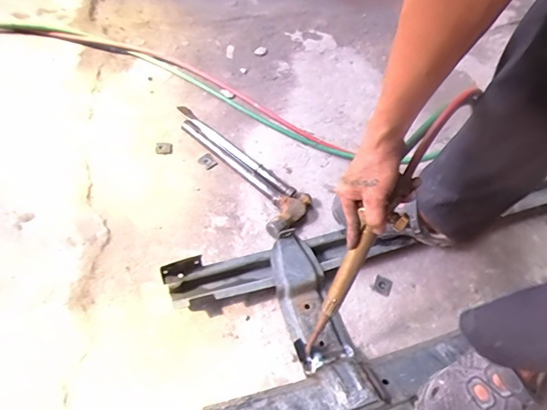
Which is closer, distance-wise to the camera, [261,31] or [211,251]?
[211,251]

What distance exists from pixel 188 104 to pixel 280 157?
26.8cm

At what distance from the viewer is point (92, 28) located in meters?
1.096

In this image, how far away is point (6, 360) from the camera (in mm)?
661

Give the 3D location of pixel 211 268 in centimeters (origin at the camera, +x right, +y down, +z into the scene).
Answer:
(-11.3, 11.6, 75.0)

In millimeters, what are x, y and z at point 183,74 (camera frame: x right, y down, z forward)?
(-231, -334, 1055)

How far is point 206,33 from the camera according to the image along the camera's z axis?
115.3cm

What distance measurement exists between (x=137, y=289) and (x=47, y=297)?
0.504ft

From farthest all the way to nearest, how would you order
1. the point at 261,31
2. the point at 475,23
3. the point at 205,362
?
the point at 261,31
the point at 205,362
the point at 475,23

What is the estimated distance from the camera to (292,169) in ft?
3.075

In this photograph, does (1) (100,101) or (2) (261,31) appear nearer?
(1) (100,101)

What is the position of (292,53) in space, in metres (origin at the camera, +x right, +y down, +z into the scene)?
(0.051, -0.416, 1.131)

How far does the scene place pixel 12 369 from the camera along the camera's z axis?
656 millimetres

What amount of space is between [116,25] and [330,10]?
623mm

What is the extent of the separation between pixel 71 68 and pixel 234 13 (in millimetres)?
469

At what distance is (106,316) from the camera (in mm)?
742

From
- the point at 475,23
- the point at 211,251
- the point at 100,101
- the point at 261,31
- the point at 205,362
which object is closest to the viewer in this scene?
the point at 475,23

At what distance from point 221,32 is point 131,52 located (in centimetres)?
25.3

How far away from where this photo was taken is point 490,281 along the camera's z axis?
84.3cm

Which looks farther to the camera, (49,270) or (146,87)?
(146,87)

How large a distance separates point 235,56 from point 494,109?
74.7 centimetres

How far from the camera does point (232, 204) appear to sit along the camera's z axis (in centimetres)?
87.5

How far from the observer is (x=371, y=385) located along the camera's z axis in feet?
2.101
